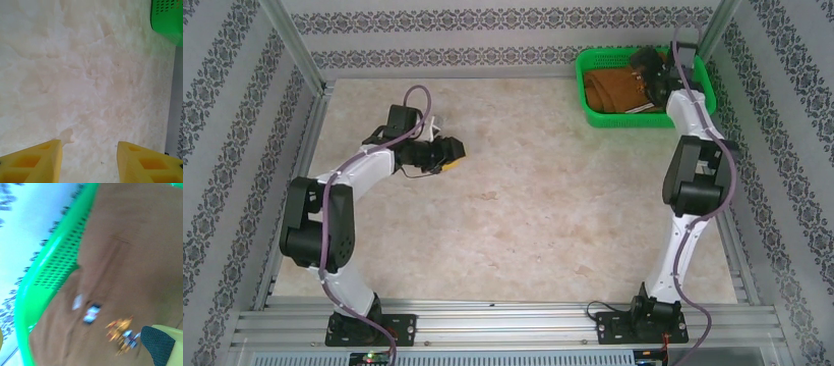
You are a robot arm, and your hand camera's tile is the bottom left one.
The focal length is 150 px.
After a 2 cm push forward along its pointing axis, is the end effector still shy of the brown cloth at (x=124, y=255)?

Yes

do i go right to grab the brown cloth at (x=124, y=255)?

Yes

